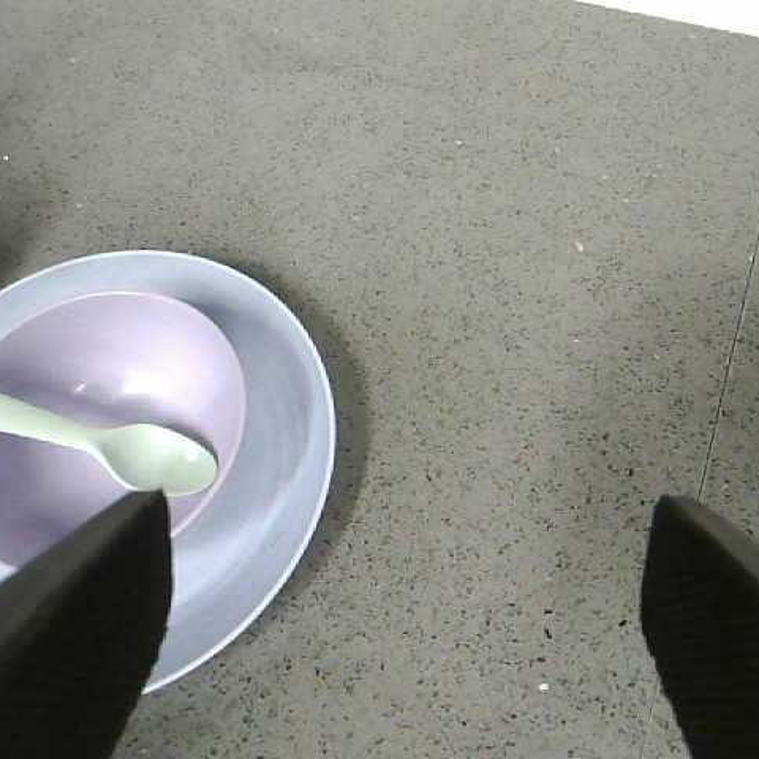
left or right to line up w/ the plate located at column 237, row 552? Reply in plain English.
To reach the plate located at column 237, row 552, the hand has to go left.

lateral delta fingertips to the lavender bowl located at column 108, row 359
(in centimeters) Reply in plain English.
Measured left/right from the fingertips, the lavender bowl located at column 108, row 359 sits 15.7 centimeters left.

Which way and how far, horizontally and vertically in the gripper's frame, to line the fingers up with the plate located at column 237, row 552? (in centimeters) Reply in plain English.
The in-plane displacement from the gripper axis to the plate located at column 237, row 552 amounts to 8.3 centimeters left and 14.7 centimeters down.

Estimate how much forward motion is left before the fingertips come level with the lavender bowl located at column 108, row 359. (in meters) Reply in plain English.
The approach-axis offset between the TCP and the lavender bowl located at column 108, row 359 is 0.277 meters.

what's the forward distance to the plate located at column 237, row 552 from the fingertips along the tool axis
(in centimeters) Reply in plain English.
To be level with the plate located at column 237, row 552, the gripper must still advance 21.1 centimeters.

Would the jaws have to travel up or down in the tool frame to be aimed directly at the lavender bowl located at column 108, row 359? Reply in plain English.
To aim directly at the lavender bowl located at column 108, row 359, the end effector must shift, in its own frame, down.

